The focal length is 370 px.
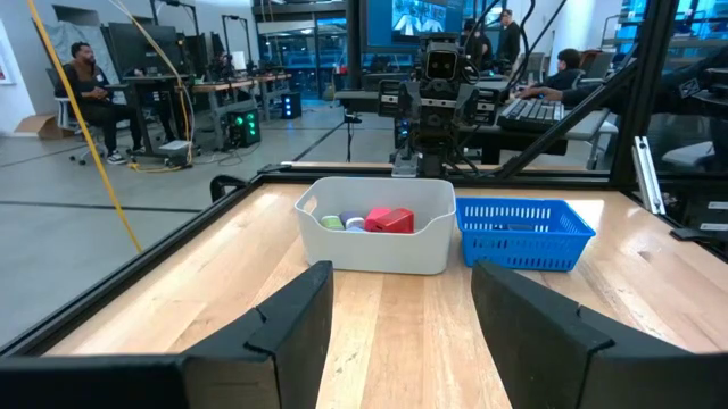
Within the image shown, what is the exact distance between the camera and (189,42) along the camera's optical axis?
4032mm

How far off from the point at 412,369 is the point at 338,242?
17.7 cm

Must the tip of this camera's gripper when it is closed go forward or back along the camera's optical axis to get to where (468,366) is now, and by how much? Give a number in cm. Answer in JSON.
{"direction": "forward", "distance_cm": 20.4}

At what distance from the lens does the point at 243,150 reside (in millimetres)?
4540

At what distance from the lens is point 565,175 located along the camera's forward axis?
2.454ft

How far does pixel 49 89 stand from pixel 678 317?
698.9 cm

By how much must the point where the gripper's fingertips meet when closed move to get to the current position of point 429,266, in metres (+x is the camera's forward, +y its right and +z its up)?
(0.327, 0.064, -0.050)

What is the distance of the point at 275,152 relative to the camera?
4405 millimetres

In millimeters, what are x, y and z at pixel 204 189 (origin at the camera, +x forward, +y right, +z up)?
(3328, -1476, 174)

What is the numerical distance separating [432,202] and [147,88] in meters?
4.166

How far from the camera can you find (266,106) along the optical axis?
5.146 meters

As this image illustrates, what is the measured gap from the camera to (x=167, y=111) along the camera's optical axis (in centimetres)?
399.5

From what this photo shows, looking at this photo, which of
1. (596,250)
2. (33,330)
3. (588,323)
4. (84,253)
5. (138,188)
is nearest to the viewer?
(588,323)

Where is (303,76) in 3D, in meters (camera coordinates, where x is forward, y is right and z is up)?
(5.062, -0.880, 1.814)

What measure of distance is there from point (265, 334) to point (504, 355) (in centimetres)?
5.6

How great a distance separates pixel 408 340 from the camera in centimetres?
34.5

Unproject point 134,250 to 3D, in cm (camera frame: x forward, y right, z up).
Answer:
(229.3, -145.7, -26.5)

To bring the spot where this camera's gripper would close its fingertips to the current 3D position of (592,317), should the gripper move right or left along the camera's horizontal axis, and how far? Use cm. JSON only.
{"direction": "right", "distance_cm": 3.2}

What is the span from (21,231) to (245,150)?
2.337 metres

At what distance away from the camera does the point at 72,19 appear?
13.511 ft

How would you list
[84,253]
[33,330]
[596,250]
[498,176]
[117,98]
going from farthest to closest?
[117,98], [84,253], [498,176], [596,250], [33,330]

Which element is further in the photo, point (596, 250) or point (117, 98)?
point (117, 98)

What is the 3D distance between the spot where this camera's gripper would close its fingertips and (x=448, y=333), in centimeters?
27.1

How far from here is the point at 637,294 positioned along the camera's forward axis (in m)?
0.398

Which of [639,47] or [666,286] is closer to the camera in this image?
[666,286]

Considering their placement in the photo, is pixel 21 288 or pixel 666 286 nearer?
pixel 666 286

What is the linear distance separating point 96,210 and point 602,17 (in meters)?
5.201
